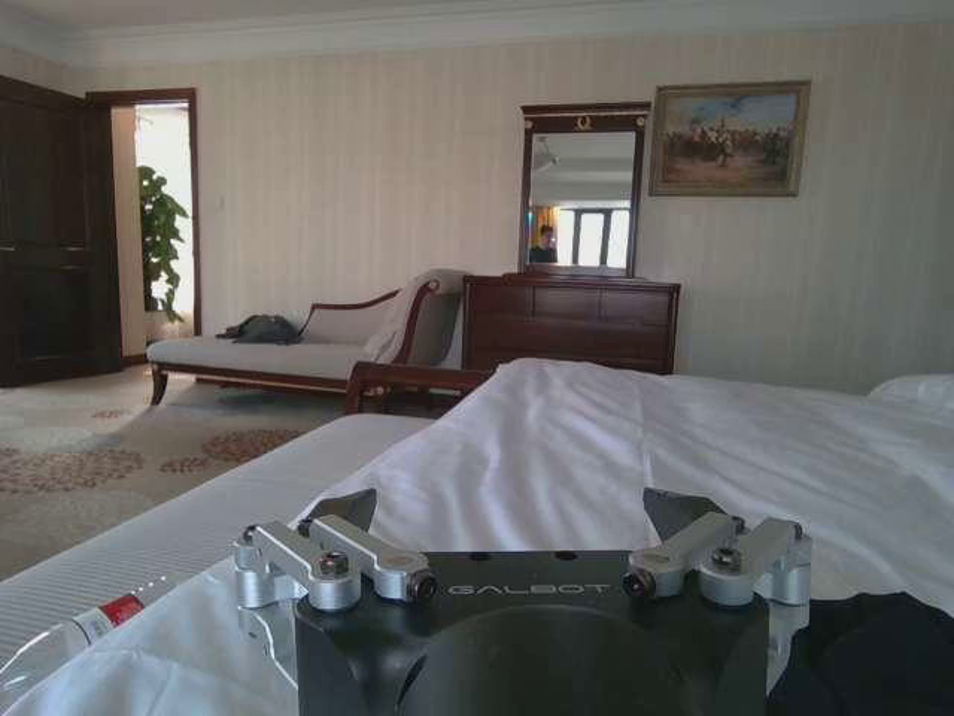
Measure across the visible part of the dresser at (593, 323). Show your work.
Physical span ≈ 112.3 cm
Edges: (464, 320), (676, 325)
Span in the image = sqrt((676 - 464)^2 + (325 - 320)^2) = 212 px
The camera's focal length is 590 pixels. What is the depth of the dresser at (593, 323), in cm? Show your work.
Distance from the camera = focal length * physical span / span in the image = 590 * 112.3 / 212 = 312.5 cm
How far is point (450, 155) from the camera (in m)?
3.638
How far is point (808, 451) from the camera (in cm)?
91.6
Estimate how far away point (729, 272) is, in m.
3.347
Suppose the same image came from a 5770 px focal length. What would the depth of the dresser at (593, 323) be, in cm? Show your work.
Distance from the camera = focal length * physical span / span in the image = 5770 * 112.3 / 212 = 3056.5 cm
